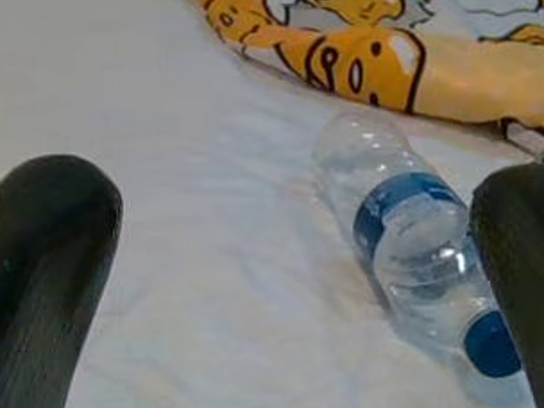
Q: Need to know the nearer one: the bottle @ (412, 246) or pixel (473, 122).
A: bottle @ (412, 246)
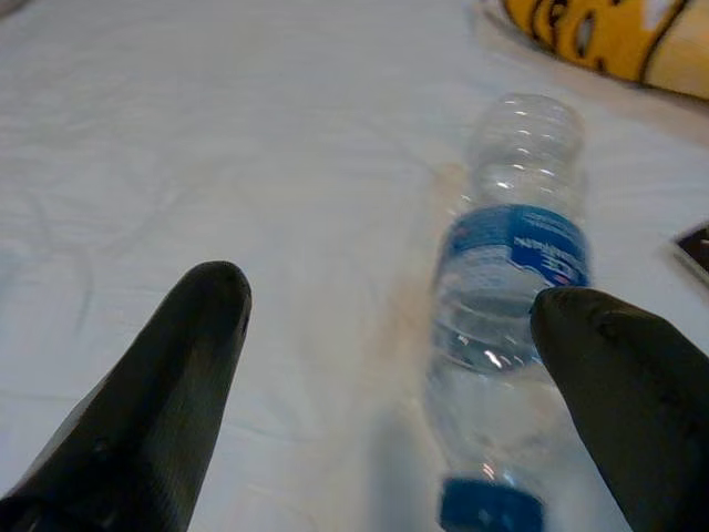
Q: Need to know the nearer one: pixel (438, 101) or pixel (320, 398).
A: pixel (320, 398)
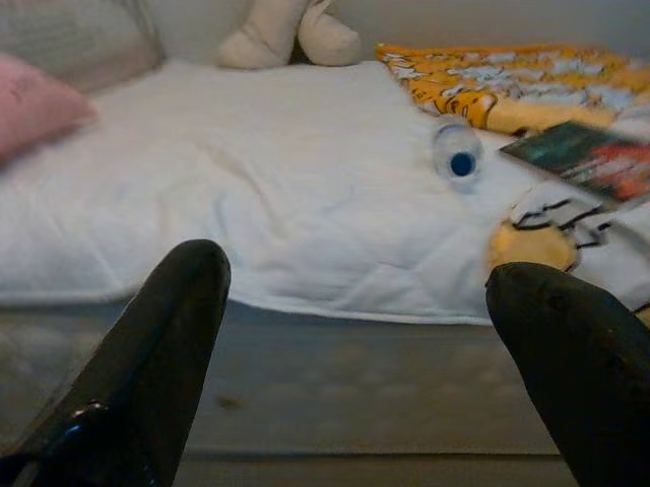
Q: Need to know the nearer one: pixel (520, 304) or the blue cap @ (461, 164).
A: pixel (520, 304)
